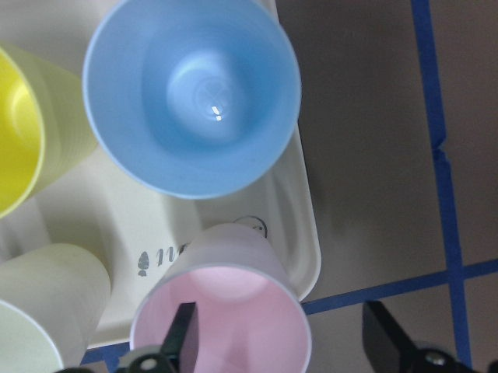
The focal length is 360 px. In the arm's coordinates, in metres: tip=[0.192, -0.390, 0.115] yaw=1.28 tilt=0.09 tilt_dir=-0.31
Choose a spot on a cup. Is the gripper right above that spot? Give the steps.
Cup: at (257, 338)
Spot straight below the gripper: (269, 242)
Error right in the image: about -0.009 m
Error up in the image: about -0.043 m
Image right, in the arm's axes = (cos(yaw), sin(yaw)) = (cos(1.28), sin(1.28)) = (0.287, 0.958)
Image up, in the arm's axes = (-sin(yaw), cos(yaw)) = (-0.958, 0.287)
Move = error right * image right + error up * image up = -0.009 * (0.287, 0.958) + (-0.043) * (-0.958, 0.287) = (0.039, -0.021) m
Target = tip + move = (0.192, -0.390) + (0.039, -0.021) = (0.231, -0.411) m
Length of the move = sqrt(0.039^2 + (-0.021)^2) = 0.044 m
Lined up (within 0.02 m)? 0.044 >= 0.02, so no
